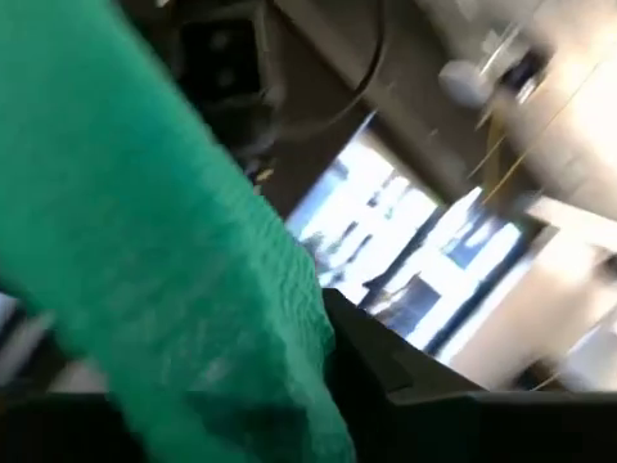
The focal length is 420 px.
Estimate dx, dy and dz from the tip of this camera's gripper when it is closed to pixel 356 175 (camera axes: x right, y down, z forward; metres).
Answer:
(0.433, -0.532, 3.742)

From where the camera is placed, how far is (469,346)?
4179mm

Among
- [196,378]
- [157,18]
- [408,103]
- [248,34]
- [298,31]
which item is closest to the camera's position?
[196,378]

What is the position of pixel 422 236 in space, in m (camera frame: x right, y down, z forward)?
(1.108, 0.045, 4.143)

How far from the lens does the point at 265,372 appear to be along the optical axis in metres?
0.06

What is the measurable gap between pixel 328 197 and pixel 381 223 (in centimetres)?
59.6

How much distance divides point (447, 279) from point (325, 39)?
8.553 ft

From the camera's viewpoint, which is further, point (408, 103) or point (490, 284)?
point (490, 284)

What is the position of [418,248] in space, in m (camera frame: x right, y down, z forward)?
(1.076, 0.172, 4.166)

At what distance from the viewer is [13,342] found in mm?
1252

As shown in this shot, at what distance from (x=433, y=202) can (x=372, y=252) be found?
76.8 cm

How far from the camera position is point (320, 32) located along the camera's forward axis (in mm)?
3280

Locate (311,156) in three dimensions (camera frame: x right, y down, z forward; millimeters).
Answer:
(22, -656, 3633)

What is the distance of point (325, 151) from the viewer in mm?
3670

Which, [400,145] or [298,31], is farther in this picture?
[400,145]

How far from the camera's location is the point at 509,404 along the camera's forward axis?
0.04 meters

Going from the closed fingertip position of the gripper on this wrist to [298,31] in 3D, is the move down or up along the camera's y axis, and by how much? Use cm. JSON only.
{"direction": "up", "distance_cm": 157.9}

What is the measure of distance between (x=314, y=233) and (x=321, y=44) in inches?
63.39

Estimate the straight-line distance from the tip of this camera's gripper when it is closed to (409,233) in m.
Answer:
4.11

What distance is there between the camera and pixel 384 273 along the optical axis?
4153 mm

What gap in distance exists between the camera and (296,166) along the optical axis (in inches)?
142.05

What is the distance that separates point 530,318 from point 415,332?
1.07 m

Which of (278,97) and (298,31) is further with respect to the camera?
(298,31)

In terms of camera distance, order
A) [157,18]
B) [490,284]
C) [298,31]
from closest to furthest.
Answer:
[157,18] → [298,31] → [490,284]

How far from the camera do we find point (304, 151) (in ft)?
11.77

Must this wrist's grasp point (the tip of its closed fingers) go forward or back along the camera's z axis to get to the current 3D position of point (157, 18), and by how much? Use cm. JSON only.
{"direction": "forward", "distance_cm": 6.3}

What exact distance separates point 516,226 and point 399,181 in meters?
1.37
